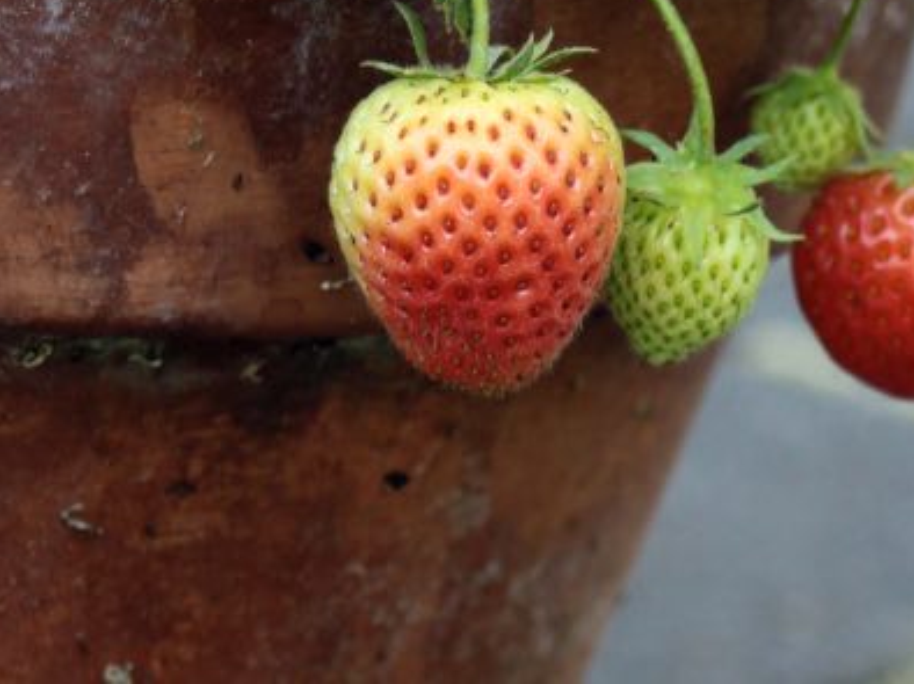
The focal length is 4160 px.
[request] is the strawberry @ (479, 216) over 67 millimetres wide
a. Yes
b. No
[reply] b
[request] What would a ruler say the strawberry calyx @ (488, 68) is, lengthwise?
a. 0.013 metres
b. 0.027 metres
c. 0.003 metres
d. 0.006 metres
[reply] b
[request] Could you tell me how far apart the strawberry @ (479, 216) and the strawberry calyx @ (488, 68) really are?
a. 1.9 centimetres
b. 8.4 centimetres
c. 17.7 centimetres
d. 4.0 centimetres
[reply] a
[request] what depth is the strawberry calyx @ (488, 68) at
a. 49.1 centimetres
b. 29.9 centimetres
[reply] a
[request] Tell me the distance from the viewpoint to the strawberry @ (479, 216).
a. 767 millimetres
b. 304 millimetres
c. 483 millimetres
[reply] c
